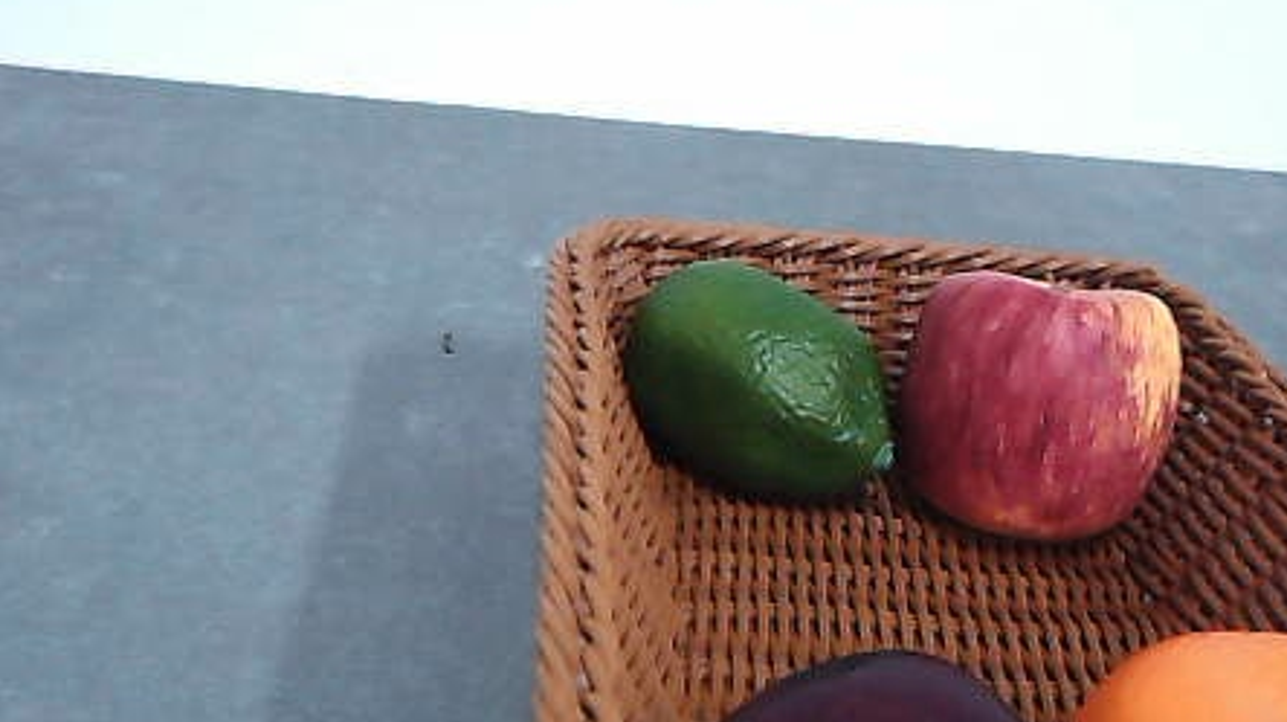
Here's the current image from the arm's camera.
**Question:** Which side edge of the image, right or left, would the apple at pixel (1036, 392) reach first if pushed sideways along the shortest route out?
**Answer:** right

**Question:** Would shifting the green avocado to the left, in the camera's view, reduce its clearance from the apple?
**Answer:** no

